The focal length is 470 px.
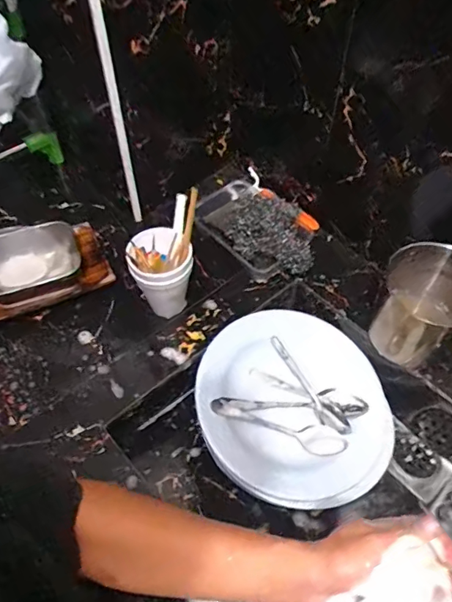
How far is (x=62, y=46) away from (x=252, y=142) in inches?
11.75

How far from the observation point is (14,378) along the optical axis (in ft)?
1.960

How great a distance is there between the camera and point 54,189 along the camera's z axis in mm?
784

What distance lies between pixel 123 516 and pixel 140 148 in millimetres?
495

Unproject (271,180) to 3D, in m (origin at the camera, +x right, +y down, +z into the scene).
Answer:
(0.074, -0.193, 0.781)

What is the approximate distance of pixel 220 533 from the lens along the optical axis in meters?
0.394

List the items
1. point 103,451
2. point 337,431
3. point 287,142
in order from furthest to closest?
point 287,142 > point 337,431 > point 103,451

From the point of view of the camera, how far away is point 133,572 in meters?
0.386

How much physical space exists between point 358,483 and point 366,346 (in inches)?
7.26

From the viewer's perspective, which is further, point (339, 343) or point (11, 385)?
point (339, 343)

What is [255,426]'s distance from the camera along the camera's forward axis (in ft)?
1.944

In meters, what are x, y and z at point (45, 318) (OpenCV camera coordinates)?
(-0.248, 0.026, 0.649)

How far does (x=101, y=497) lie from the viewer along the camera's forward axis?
1.315ft

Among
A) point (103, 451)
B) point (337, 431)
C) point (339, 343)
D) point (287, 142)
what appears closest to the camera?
point (103, 451)

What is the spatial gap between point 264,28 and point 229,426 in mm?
527

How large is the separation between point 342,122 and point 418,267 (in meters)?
0.211

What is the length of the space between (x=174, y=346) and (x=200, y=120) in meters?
0.347

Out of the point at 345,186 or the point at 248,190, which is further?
the point at 248,190

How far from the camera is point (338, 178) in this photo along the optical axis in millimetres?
671

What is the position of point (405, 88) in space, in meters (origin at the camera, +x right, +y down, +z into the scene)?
(0.196, -0.230, 0.533)

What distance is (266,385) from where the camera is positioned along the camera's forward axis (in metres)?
0.629

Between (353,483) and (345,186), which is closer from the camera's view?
(353,483)

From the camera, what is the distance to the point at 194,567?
0.386 m
